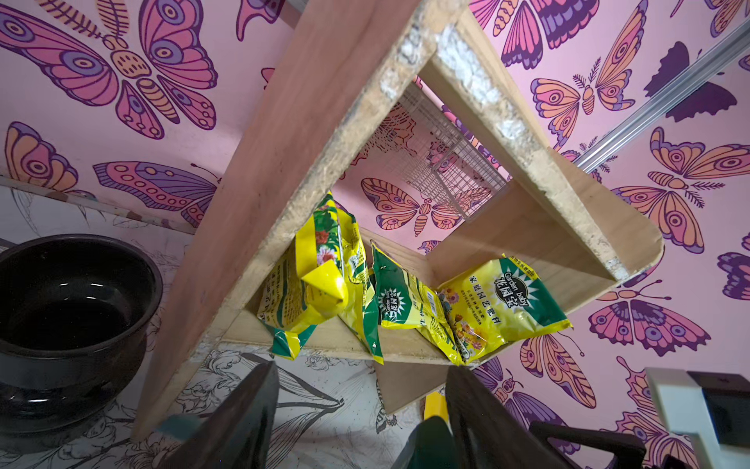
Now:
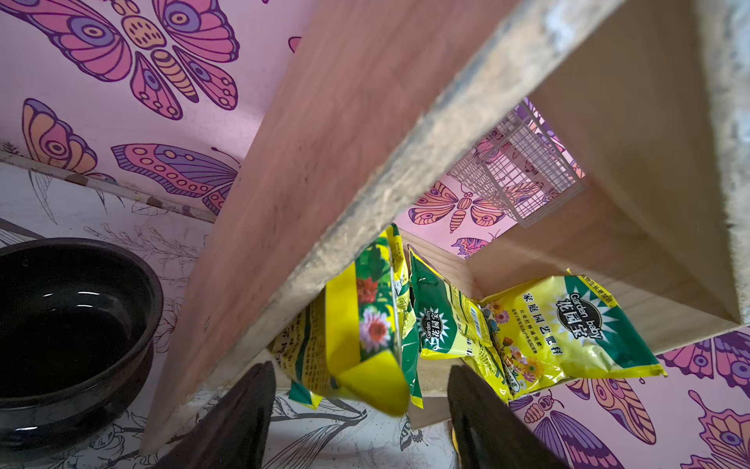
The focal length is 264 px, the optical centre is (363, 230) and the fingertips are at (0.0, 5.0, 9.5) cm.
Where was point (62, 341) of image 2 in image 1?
[68, 328]
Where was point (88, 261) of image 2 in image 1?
[95, 255]
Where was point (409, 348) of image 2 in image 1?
[369, 316]
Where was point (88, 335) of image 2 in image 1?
[90, 323]
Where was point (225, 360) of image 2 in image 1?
[224, 306]
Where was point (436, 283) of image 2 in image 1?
[394, 269]
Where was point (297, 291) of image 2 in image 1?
[277, 239]
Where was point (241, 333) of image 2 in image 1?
[238, 278]
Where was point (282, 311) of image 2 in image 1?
[267, 256]
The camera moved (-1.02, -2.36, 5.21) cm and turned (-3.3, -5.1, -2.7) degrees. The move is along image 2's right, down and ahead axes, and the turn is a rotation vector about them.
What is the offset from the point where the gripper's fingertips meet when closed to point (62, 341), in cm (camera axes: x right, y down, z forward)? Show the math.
Same point in image 1: (68, 328)
Lens distortion: small
Corrected for the turn = (68, 328) rotated by (3.3, 5.1, 2.7) degrees = (117, 291)
Disparity in x = 117 - 62 = 55 px
Pixels from centre = 117 - 363 = -246 px
Depth = (focal length * move right - pixels from centre * move ahead) / disparity = (264 * (-1.02) - (-246) * 5.21) / 55 = (-269.28 - (-1281.66)) / 55 = 1012.38 / 55 = 18.4 cm
Right of the camera: about -21.1 cm
Down from the camera: about 7.3 cm
Offset = (right, down, depth) - fingertips = (-21.1, 7.3, 18.4) - (0.0, 5.0, 9.5) = (-21.1, 2.3, 8.9) cm
Is that point where the fingertips would close? no
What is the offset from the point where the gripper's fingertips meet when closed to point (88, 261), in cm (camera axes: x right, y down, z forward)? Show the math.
Same point in image 1: (95, 255)
Lens distortion: small
Corrected for the turn = (95, 255) rotated by (3.3, 5.1, 2.7) degrees = (139, 227)
Disparity in x = 139 - 88 = 51 px
Pixels from centre = 139 - 363 = -224 px
Depth = (focal length * move right - pixels from centre * move ahead) / disparity = (264 * (-1.02) - (-224) * 5.21) / 51 = (-269.28 - (-1167.04)) / 51 = 897.76 / 51 = 17.6 cm
Right of the camera = (x - centre x) * depth / focal length = (88 - 363) * 17.6 / 264 = -18.3 cm
Down from the camera = (y - centre y) * depth / focal length = (261 - 230) * 17.6 / 264 = 2.1 cm
Offset = (right, down, depth) - fingertips = (-18.3, 2.1, 17.6) - (0.0, 5.0, 9.5) = (-18.3, -2.9, 8.1) cm
Is that point where the fingertips would close? no
